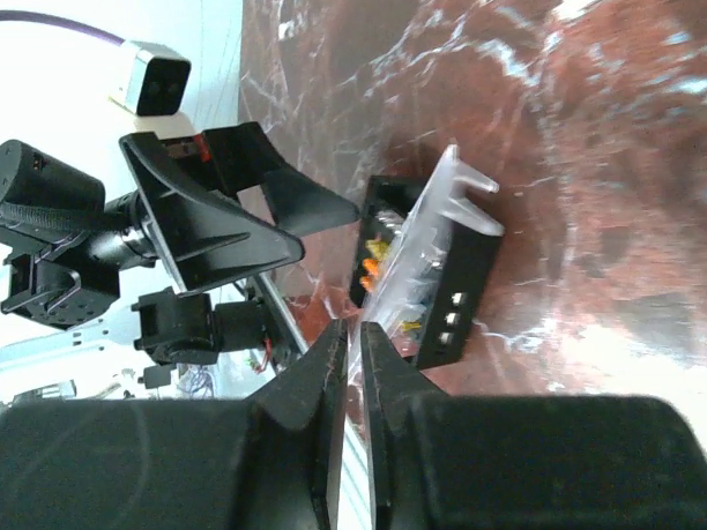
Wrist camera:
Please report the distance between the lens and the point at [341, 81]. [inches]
Approx. 14.5 inches.
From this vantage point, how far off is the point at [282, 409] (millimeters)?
Approx. 75 millimeters.
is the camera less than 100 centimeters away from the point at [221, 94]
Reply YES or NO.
YES.
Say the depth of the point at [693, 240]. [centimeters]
Approx. 14.5 centimeters.
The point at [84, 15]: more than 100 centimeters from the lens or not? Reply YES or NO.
NO.
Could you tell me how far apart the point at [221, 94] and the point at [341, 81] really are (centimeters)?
Approx. 41.8 centimeters.
